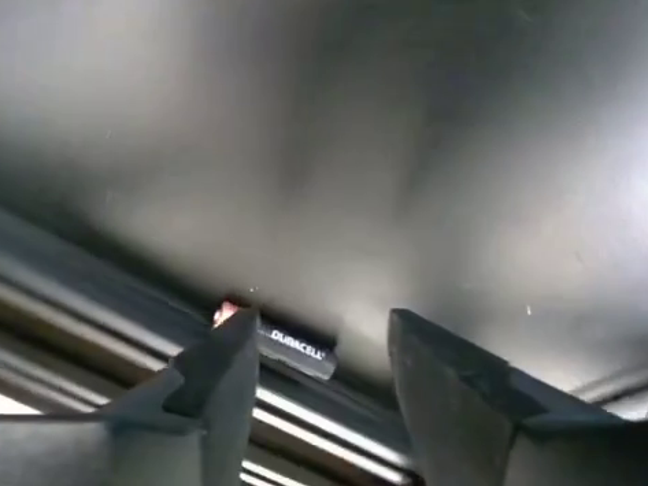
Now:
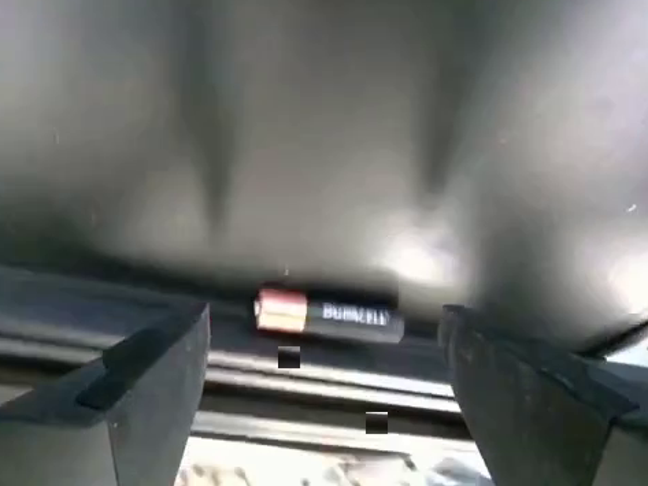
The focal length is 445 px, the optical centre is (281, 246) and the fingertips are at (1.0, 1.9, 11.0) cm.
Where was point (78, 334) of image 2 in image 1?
[58, 293]
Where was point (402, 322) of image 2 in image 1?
[334, 364]
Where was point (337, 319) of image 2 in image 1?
[281, 342]
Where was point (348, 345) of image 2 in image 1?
[282, 374]
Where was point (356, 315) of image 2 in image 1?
[298, 345]
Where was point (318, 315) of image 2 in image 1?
[266, 335]
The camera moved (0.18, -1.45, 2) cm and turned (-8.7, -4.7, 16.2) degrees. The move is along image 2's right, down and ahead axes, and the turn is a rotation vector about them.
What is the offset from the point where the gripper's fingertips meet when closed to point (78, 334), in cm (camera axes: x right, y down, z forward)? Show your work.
Same point in image 1: (58, 293)
Lens distortion: small
Corrected for the turn = (58, 293) rotated by (8.7, 4.7, -16.2) degrees = (116, 278)
Disparity in y = 278 - 334 = -56 px
Pixels from centre = 278 - 246 = 32 px
Depth = (focal length * move down - pixels from centre * move ahead) / disparity = (445 * (-1.45) - 32 * 2) / (-56) = (-645.25 - 64) / (-56) = -709.25 / (-56) = 12.7 cm
Right of the camera = (x - centre x) * depth / focal length = (78 - 281) * 12.7 / 445 = -5.8 cm
Down from the camera = (y - centre y) * depth / focal length = (334 - 246) * 12.7 / 445 = 2.5 cm
From the fingertips = (right, down, depth) - fingertips = (-5.8, 2.5, 12.7) - (1.0, 1.9, 11.0) = (-6.8, 0.6, 1.7) cm
Is that point where the fingertips would close? no
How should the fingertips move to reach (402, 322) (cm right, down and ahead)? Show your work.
Same point in image 1: (334, 364)
Lens distortion: small
Corrected for the turn = (334, 364) rotated by (8.7, 4.7, -16.2) degrees = (391, 272)
Disparity in y = 272 - 322 = -50 px
Pixels from centre = 272 - 246 = 26 px
Depth = (focal length * move down - pixels from centre * move ahead) / disparity = (445 * (-1.45) - 26 * 2) / (-50) = (-645.25 - 52) / (-50) = -697.25 / (-50) = 13.9 cm
Right of the camera = (x - centre x) * depth / focal length = (402 - 281) * 13.9 / 445 = 3.8 cm
Down from the camera = (y - centre y) * depth / focal length = (322 - 246) * 13.9 / 445 = 2.4 cm
From the fingertips = (right, down, depth) - fingertips = (3.8, 2.4, 13.9) - (1.0, 1.9, 11.0) = (2.8, 0.5, 2.9) cm
Is that point where the fingertips would close? no
